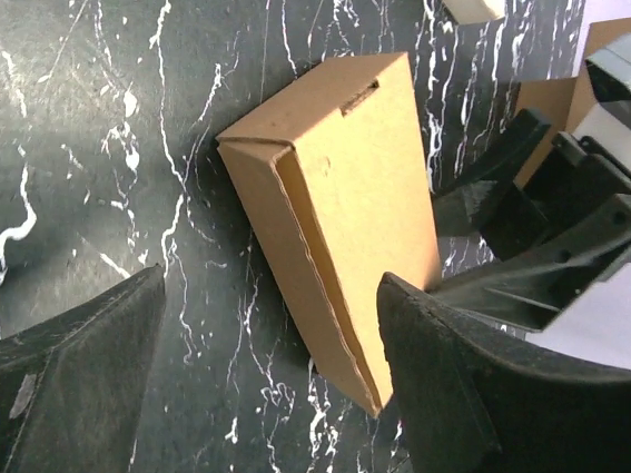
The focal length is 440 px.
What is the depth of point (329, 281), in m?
0.205
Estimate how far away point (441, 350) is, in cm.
8.9
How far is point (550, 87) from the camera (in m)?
0.453
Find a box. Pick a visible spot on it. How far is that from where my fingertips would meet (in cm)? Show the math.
Where the fingertips would meet: at (268, 281), depth ≈ 14.9 cm
Box: at (324, 161), depth ≈ 18.1 cm
Forward = object depth - fingertip depth = 18.1 - 14.9 = 3.2 cm
Right of the fingertips ≈ 2.3 cm
Down from the fingertips ≈ -4.5 cm
Total distance = sqrt(forward^2 + right^2 + down^2) = sqrt(3.2^2 + 2.3^2 + (-4.5)^2) = 6.0 cm
